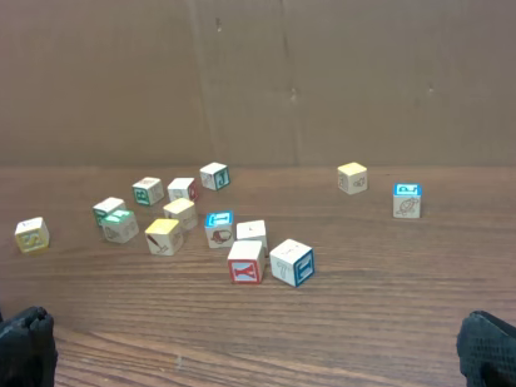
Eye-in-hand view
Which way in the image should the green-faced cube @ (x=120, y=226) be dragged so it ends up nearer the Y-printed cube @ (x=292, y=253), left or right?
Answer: right
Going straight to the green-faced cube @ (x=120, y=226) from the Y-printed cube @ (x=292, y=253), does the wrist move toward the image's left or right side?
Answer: left
